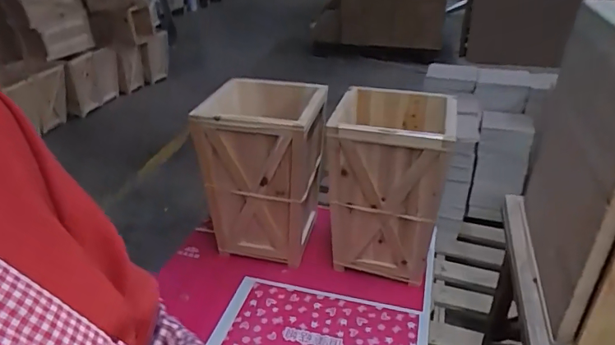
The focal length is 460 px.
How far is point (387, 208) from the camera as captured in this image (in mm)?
961

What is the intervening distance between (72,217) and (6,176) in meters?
0.051

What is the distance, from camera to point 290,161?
0.954 m

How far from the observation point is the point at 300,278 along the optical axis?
1.103m

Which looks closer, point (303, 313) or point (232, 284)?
point (303, 313)

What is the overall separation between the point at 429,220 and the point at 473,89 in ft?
3.241

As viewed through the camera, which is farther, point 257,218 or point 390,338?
point 257,218

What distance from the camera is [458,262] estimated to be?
1.659 meters

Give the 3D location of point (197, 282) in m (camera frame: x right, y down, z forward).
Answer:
(-0.266, 0.268, 1.121)

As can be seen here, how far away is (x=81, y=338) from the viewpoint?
196mm

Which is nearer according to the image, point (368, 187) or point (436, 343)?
point (368, 187)

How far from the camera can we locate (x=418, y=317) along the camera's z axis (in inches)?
37.91

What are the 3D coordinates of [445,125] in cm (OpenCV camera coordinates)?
(32.6, -11.2, 109.4)

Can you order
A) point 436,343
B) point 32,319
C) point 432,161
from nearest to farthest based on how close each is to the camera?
point 32,319, point 432,161, point 436,343

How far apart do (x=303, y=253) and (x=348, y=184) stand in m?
0.247

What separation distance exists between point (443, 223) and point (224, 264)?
37.37 inches

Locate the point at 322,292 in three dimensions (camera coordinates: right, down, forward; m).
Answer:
(0.034, 0.270, 1.034)

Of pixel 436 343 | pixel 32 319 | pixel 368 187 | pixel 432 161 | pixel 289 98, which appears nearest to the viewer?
pixel 32 319

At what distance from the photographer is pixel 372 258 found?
3.437 ft

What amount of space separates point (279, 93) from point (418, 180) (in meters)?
0.401

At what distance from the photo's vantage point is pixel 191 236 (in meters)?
1.233

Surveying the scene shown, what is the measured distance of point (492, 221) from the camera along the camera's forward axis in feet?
5.841

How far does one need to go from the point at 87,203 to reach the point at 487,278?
145.9 centimetres
